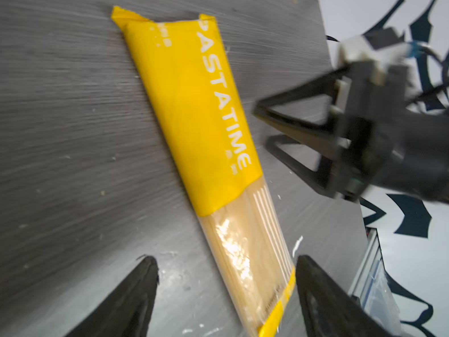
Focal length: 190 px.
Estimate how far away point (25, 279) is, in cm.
9.8
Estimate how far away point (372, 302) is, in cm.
40.3
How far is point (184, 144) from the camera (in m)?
0.146
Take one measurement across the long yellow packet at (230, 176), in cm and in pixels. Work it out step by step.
True size ≈ 26.1 cm
Endpoints: (165, 22), (285, 304)
Size in the image = sqrt((285 - 165)^2 + (304 - 22)^2) = 306 px
